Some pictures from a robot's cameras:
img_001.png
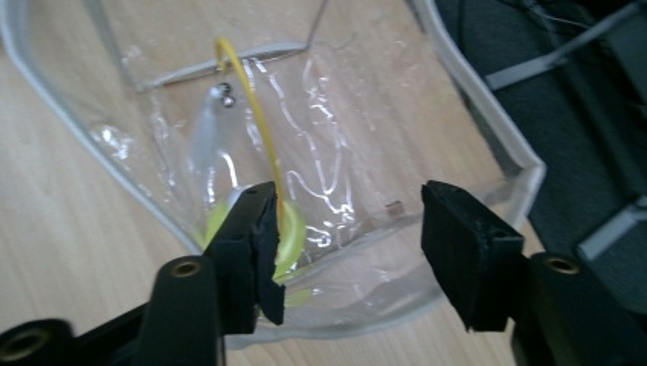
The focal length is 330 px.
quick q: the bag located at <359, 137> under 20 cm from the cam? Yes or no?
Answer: no
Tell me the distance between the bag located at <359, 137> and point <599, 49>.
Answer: 196.5 cm
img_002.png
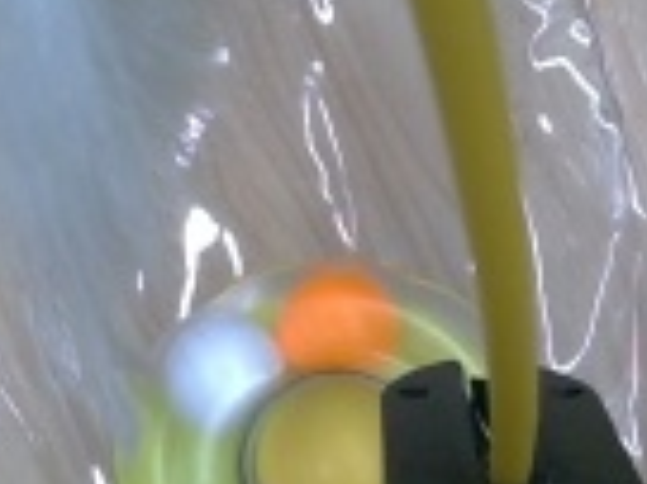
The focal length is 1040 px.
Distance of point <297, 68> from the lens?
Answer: 33.4 cm
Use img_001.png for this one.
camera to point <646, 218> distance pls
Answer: 144.0 cm
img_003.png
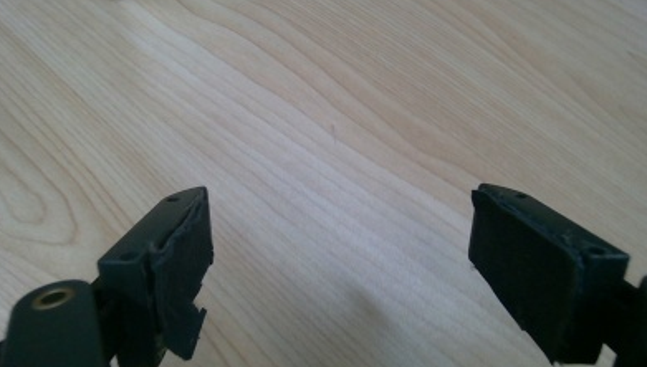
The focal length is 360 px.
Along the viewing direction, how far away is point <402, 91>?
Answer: 18.4 cm
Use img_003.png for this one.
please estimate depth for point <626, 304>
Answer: 6.2 cm
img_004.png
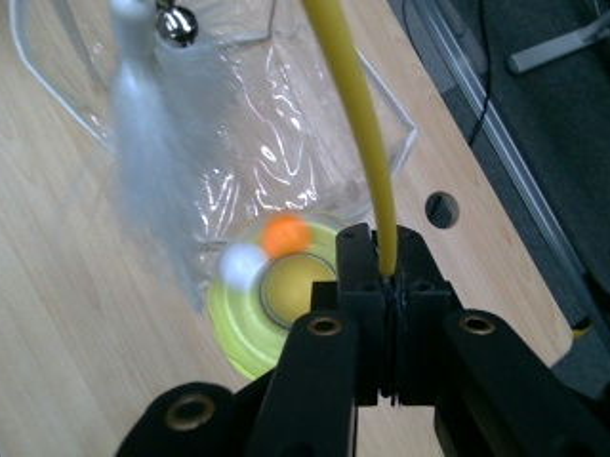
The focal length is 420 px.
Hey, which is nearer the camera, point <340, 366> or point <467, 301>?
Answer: point <340, 366>
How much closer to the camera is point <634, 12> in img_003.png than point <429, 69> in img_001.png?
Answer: 19.3 cm
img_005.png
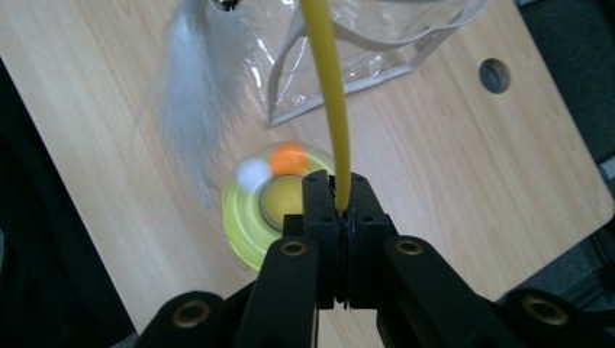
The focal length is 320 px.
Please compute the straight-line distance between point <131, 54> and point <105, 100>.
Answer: 5.6 cm
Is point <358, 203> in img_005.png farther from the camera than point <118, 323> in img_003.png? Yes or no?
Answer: yes
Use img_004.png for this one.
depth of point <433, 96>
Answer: 54.7 cm
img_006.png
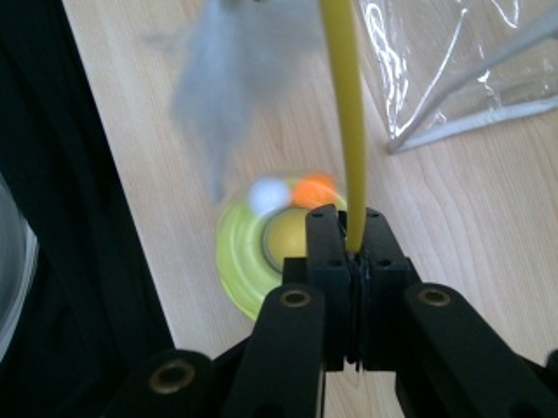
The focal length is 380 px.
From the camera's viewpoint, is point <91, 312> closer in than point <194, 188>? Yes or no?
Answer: no
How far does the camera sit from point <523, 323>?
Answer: 30.4 cm
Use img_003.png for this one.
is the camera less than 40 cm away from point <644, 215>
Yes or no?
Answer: yes
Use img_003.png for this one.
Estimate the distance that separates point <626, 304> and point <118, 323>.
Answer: 8.6 cm
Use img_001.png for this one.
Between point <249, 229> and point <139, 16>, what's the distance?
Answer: 38.1 cm
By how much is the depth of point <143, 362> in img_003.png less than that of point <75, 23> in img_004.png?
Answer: 40.4 cm
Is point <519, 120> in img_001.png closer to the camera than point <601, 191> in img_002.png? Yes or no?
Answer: no
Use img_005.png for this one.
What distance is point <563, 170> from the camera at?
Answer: 42.8 cm
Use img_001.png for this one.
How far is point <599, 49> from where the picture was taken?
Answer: 167.1 cm
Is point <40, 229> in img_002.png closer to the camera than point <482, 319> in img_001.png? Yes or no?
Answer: no
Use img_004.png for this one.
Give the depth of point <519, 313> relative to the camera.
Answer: 51.9 cm
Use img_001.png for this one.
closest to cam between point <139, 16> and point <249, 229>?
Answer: point <249, 229>
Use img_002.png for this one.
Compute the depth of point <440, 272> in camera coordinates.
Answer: 32.5 cm
